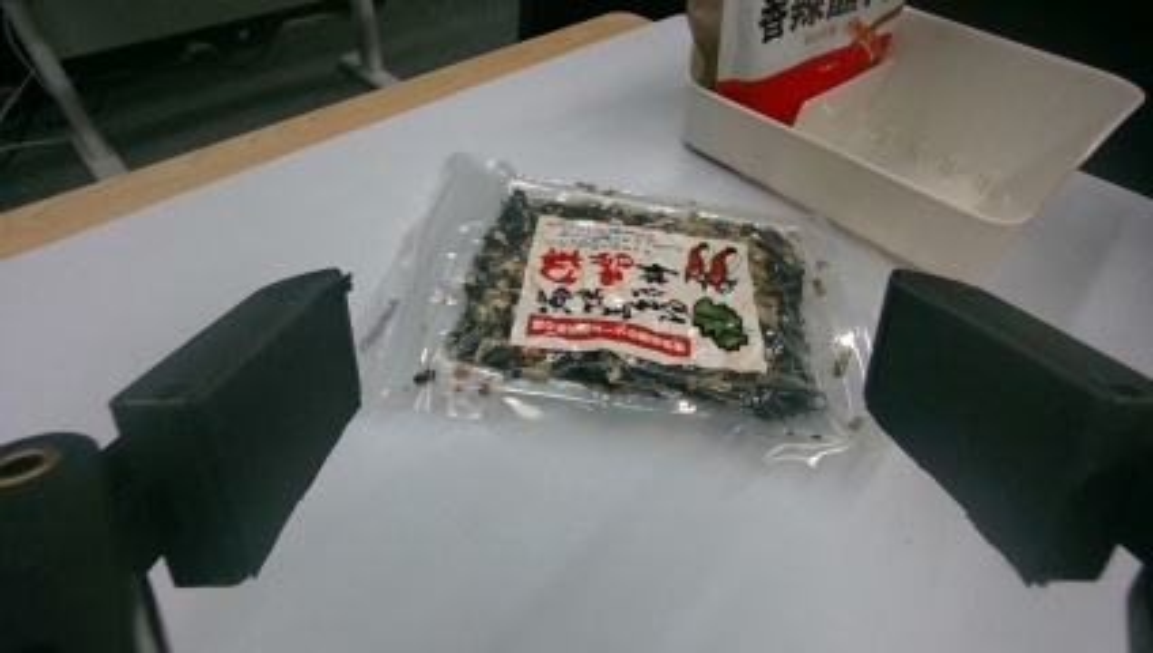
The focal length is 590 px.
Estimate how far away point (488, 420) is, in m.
0.26
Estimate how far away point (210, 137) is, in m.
1.54
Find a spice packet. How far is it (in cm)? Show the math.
Position in the image: (583, 295)
Endpoints: (388, 278), (863, 336)
Size in the image = √((863 - 388)² + (336 - 278)²) = 479 px
Physical size ≈ 25.0 cm
Depth = focal length × physical size / size in the image = 590 × 25.0 / 479 = 30.8 cm
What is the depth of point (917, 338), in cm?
8.5
